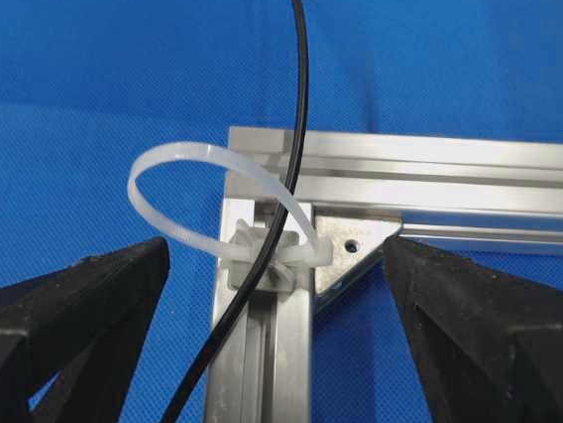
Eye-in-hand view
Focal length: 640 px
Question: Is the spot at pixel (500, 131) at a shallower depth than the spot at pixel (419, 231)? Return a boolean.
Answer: False

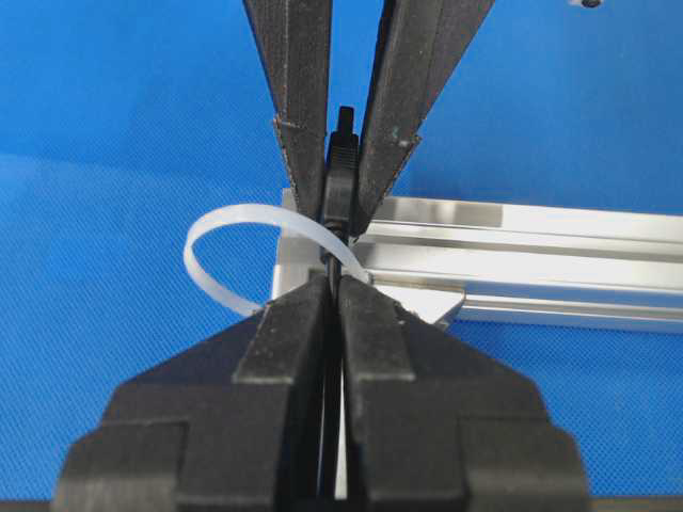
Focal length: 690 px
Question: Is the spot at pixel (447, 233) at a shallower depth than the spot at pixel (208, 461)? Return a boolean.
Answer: False

